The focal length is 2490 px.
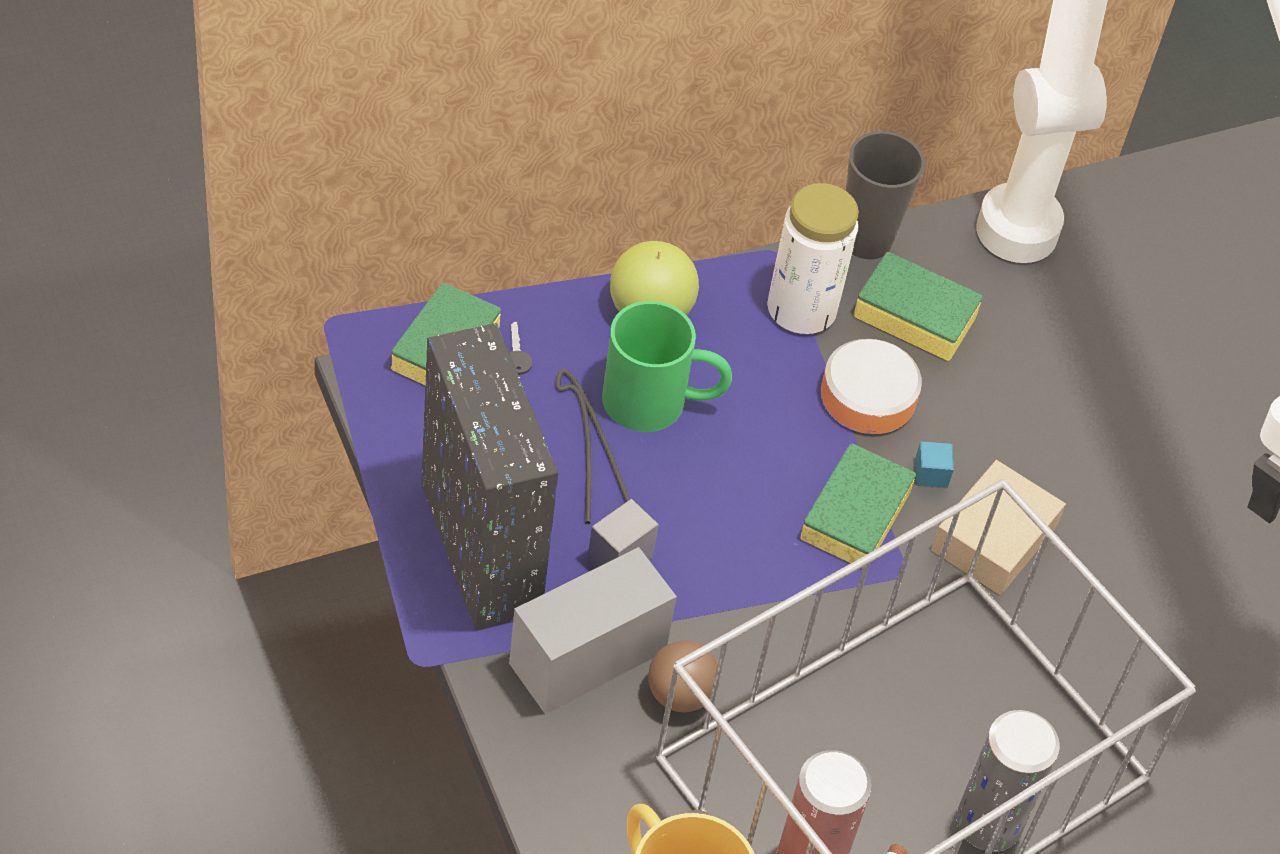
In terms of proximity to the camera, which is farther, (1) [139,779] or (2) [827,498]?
(1) [139,779]

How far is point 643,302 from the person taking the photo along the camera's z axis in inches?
83.57

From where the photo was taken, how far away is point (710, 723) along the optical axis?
1.976m

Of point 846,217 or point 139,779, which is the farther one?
point 139,779

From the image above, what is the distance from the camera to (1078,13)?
210.4cm

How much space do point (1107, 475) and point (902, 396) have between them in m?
0.194

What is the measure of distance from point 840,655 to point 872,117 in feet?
2.861

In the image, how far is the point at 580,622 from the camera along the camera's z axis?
1934 millimetres

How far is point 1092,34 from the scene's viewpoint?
2.121m

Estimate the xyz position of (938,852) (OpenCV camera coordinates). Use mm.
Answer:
(213, 303, 1774)

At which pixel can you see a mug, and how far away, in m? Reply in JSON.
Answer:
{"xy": [660, 382], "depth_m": 2.100}

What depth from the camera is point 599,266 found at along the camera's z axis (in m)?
2.741

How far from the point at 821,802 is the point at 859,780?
0.114ft

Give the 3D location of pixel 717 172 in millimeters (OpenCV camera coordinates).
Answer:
(84, -275, 2691)

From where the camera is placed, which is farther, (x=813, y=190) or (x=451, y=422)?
(x=813, y=190)

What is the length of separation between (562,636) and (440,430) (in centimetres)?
19.3

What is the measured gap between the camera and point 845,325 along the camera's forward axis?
88.50 inches

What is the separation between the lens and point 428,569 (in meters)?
2.048
